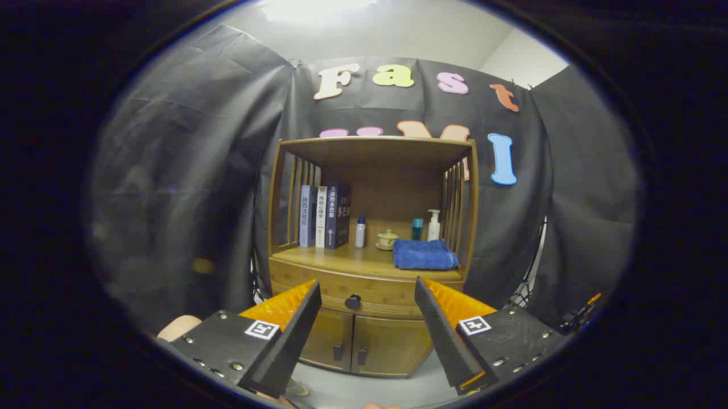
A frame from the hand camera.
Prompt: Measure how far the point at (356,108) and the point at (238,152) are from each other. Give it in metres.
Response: Around 0.630 m.

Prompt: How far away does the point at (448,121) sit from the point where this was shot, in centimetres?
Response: Estimated at 75.3 cm.

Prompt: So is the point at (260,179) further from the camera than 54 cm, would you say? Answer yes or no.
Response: Yes.

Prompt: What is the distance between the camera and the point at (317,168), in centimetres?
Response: I'd estimate 79.5 cm.

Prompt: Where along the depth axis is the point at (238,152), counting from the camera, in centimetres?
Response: Roughly 65.8 cm.

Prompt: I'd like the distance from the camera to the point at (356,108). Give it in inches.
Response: Around 32.1 in.

